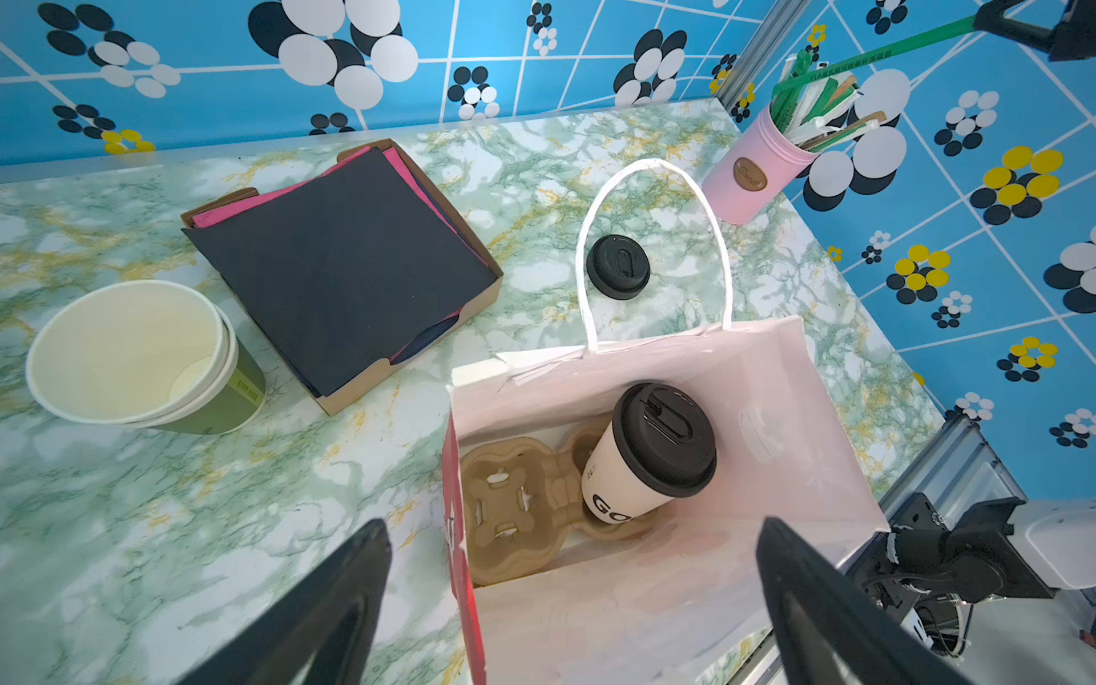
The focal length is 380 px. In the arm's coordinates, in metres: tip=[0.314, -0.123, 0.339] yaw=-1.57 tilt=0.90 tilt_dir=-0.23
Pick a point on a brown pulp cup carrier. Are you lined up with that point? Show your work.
Brown pulp cup carrier: pixel (503, 510)
Where the gripper would land if lowered vertically: (479, 508)
Gap right in the image ~ 0.020 m
Gap up in the image ~ -0.002 m
Image right, in the arm's axes = (cos(yaw), sin(yaw)) = (cos(-1.57), sin(-1.57)) = (0.001, -1.000)
Image up, in the arm's axes = (-sin(yaw), cos(yaw)) = (1.000, 0.001)
Move = gap right * image right + gap up * image up = 0.020 * (0.001, -1.000) + (-0.002) * (1.000, 0.001) = (-0.002, -0.020) m
Target = tip + move = (0.314, -0.123) + (-0.002, -0.020) = (0.312, -0.143) m
Length of the move = sqrt((-0.002)**2 + (-0.020)**2) = 0.02010 m
Lined up (within 0.02 m)? 0.02010 >= 0.02, so no
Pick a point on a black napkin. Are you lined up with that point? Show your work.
Black napkin: pixel (345, 268)
Where the gripper would land if lowered vertically: (479, 508)
Gap right in the image ~ -0.147 m
Gap up in the image ~ 0.203 m
Image right, in the arm's axes = (cos(yaw), sin(yaw)) = (cos(-1.57), sin(-1.57)) = (0.001, -1.000)
Image up, in the arm's axes = (-sin(yaw), cos(yaw)) = (1.000, 0.001)
Move = gap right * image right + gap up * image up = -0.147 * (0.001, -1.000) + 0.203 * (1.000, 0.001) = (0.203, 0.147) m
Target = tip + move = (0.314, -0.123) + (0.203, 0.147) = (0.517, 0.024) m
Length of the move = sqrt(0.203**2 + 0.147**2) = 0.251 m
Lined up (within 0.02 m)? 0.251 >= 0.02, so no
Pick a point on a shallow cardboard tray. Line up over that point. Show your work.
Shallow cardboard tray: pixel (363, 384)
Where the gripper would land if lowered vertically: (479, 508)
Gap right in the image ~ -0.114 m
Gap up in the image ~ 0.101 m
Image right, in the arm's axes = (cos(yaw), sin(yaw)) = (cos(-1.57), sin(-1.57)) = (0.001, -1.000)
Image up, in the arm's axes = (-sin(yaw), cos(yaw)) = (1.000, 0.001)
Move = gap right * image right + gap up * image up = -0.114 * (0.001, -1.000) + 0.101 * (1.000, 0.001) = (0.101, 0.114) m
Target = tip + move = (0.314, -0.123) + (0.101, 0.114) = (0.415, -0.009) m
Length of the move = sqrt(0.101**2 + 0.114**2) = 0.152 m
Lined up before the move (within 0.02 m)? 0.152 >= 0.02, so no
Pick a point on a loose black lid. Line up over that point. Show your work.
Loose black lid: pixel (617, 268)
Where the gripper would land if lowered vertically: (479, 508)
Gap right in the image ~ 0.153 m
Gap up in the image ~ 0.259 m
Image right, in the arm's axes = (cos(yaw), sin(yaw)) = (cos(-1.57), sin(-1.57)) = (0.001, -1.000)
Image up, in the arm's axes = (-sin(yaw), cos(yaw)) = (1.000, 0.001)
Move = gap right * image right + gap up * image up = 0.153 * (0.001, -1.000) + 0.259 * (1.000, 0.001) = (0.259, -0.153) m
Target = tip + move = (0.314, -0.123) + (0.259, -0.153) = (0.573, -0.276) m
Length of the move = sqrt(0.259**2 + (-0.153)**2) = 0.301 m
Lined up before the move (within 0.02 m)? 0.301 >= 0.02, so no
